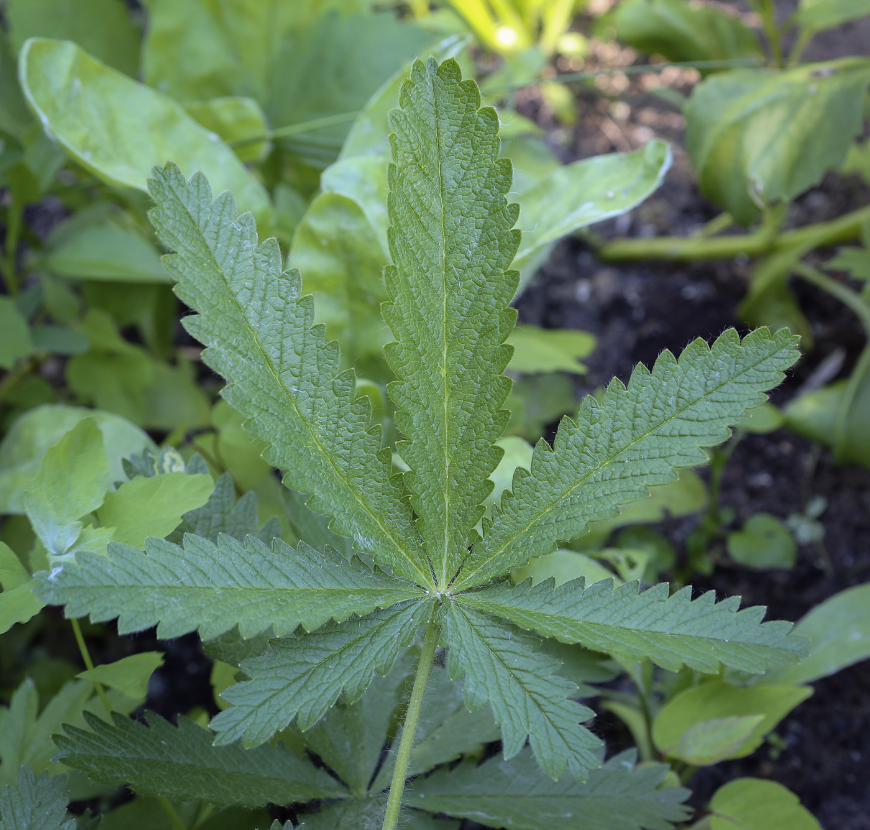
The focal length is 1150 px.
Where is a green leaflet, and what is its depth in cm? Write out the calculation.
Pixel: (447, 301)
Edges: (447, 62), (447, 584)
Span in the image = 584 − 62 = 522 px
Real span ≈ 10.1 cm
Distance from the camera = focal length × real span ÷ span in the image = 1150 × 10.1 ÷ 522 = 22.3 cm
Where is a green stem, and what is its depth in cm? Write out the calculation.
Pixel: (89, 664)
Edges: (72, 618), (110, 714)
Span in the image = √((110 − 72)² + (714 − 618)²) = 103 px
Real span ≈ 2.1 cm
Distance from the camera = focal length × real span ÷ span in the image = 1150 × 2.1 ÷ 103 = 23.4 cm
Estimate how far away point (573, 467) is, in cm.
22.4
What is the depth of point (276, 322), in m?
0.22
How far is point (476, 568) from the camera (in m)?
0.23
